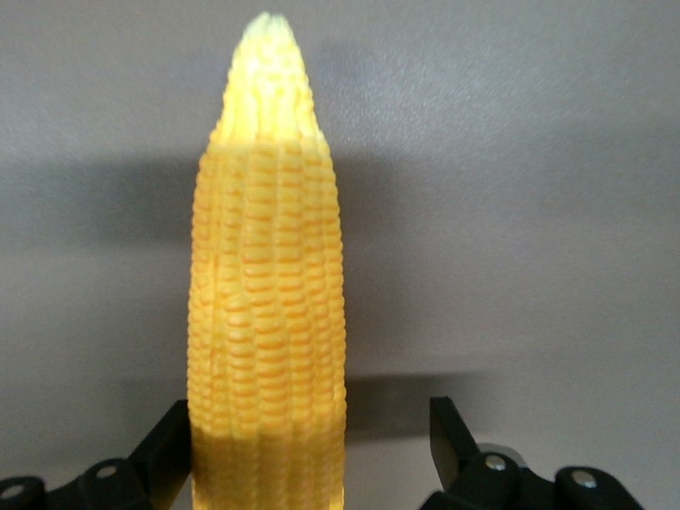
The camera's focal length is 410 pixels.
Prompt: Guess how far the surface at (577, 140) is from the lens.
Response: Approximately 135mm.

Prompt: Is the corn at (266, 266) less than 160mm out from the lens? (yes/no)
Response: Yes

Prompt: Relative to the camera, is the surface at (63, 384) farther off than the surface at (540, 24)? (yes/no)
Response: Yes

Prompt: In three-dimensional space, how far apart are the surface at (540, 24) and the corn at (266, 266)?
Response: About 112mm apart.

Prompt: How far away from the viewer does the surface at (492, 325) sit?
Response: Approximately 150mm.

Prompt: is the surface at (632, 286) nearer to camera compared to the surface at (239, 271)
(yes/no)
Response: No

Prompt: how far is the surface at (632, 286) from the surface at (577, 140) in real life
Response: Approximately 58mm.

